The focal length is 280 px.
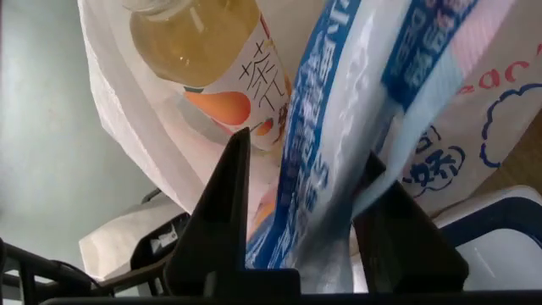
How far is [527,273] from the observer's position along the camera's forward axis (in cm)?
11.9
